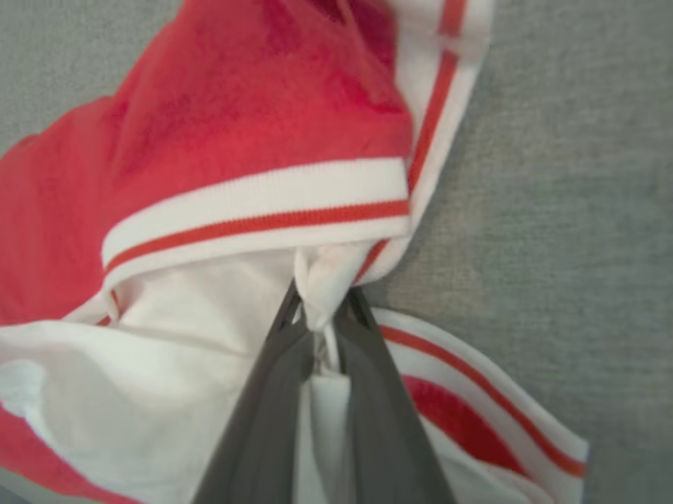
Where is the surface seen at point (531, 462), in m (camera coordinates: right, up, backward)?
(0.049, -0.053, -0.090)

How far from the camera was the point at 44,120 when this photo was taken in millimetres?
136

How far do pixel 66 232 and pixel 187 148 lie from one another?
3.07 inches

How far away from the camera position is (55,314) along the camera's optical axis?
0.135m

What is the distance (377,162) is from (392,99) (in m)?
0.015

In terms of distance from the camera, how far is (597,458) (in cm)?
8.7

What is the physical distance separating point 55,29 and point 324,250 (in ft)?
0.523

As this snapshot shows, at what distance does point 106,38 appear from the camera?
122mm

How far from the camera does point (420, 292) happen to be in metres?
0.095

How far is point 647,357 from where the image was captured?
8.1cm

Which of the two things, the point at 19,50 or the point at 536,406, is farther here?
the point at 19,50

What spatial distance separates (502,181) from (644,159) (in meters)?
0.028

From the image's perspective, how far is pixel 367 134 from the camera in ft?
0.250

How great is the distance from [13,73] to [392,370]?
8.14 inches

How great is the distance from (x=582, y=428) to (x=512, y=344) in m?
0.026

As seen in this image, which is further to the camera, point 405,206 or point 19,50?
point 19,50

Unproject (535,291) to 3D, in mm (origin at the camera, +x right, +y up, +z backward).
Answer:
(47, -10, -86)

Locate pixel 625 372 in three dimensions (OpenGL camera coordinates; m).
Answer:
(0.067, -0.028, -0.083)

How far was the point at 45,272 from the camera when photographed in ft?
0.438

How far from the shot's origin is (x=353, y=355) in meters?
0.072
